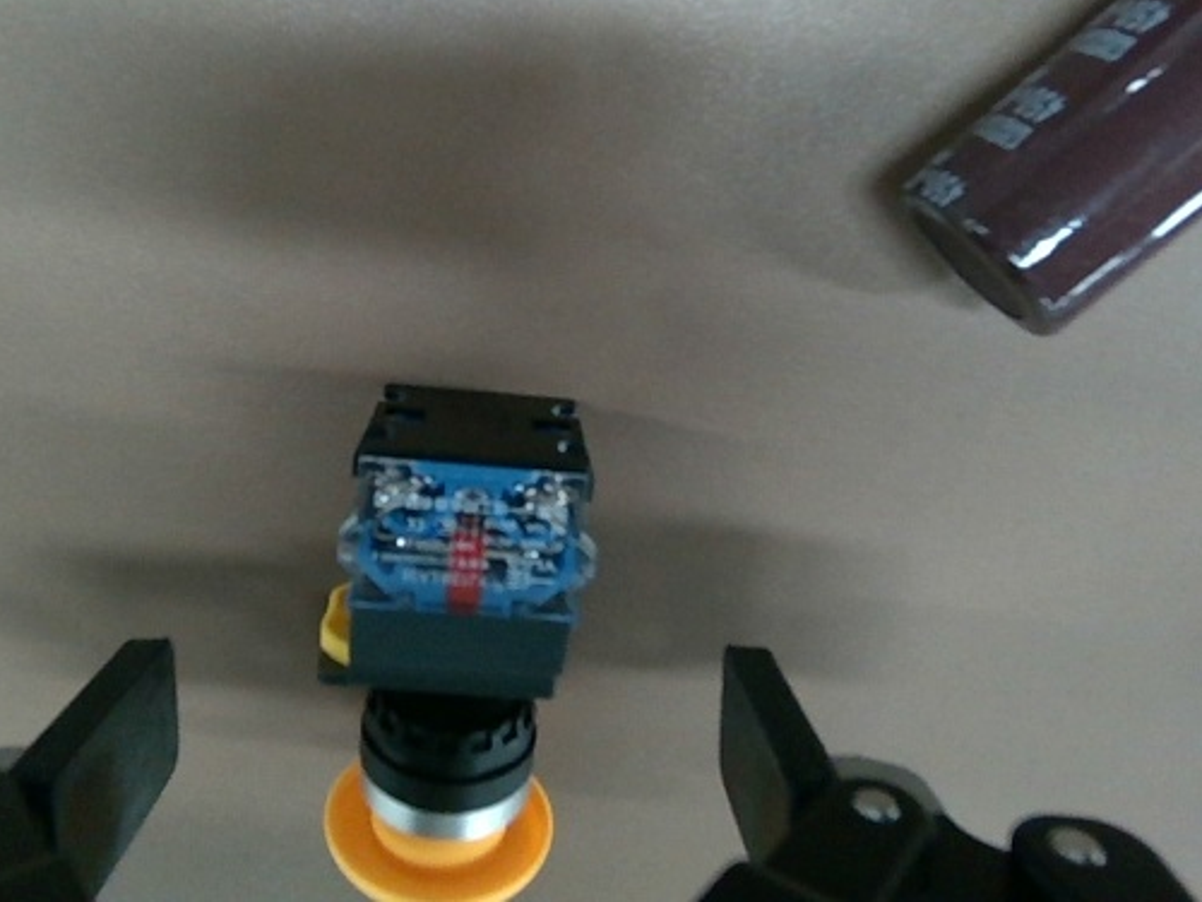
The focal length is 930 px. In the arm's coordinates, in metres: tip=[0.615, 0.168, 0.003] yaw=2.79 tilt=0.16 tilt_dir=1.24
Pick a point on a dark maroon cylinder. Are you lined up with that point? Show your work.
Dark maroon cylinder: at (1099, 121)
Going straight down, the gripper lands at: (456, 667)
Gap right in the picture ≈ 0.088 m
Gap up in the picture ≈ 0.094 m
Picture right, in the arm's axes = (cos(yaw), sin(yaw)) = (cos(2.79), sin(2.79)) = (-0.939, 0.344)
Picture up, in the arm's axes = (-sin(yaw), cos(yaw)) = (-0.344, -0.939)
Move = gap right × picture right + gap up × picture up = 0.088 × (-0.939, 0.344) + 0.094 × (-0.344, -0.939) = (-0.115, -0.058) m
Goal = tip + move = (0.615, 0.168) + (-0.115, -0.058) = (0.500, 0.110) m
Distance to move = √((-0.115)² + (-0.058)²) = 0.129 m
Lined up (within 0.02 m)? 0.129 ≥ 0.02, so no
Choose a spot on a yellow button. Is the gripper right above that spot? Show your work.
Yellow button: at (457, 650)
Going straight down, the gripper lands at: (456, 667)
Gap right in the picture ≈ 0.002 m
Gap up in the picture ≈ 0.019 m
Picture right, in the arm's axes = (cos(yaw), sin(yaw)) = (cos(2.79), sin(2.79)) = (-0.939, 0.344)
Picture up, in the arm's axes = (-sin(yaw), cos(yaw)) = (-0.344, -0.939)
Move = gap right × picture right + gap up × picture up = 0.002 × (-0.939, 0.344) + 0.019 × (-0.344, -0.939) = (-0.008, -0.017) m
Goal = tip + move = (0.615, 0.168) + (-0.008, -0.017) = (0.607, 0.151) m
Distance to move = √((-0.008)² + (-0.017)²) = 0.019 m
Lined up (within 0.02 m)? 0.019 < 0.02, so yes
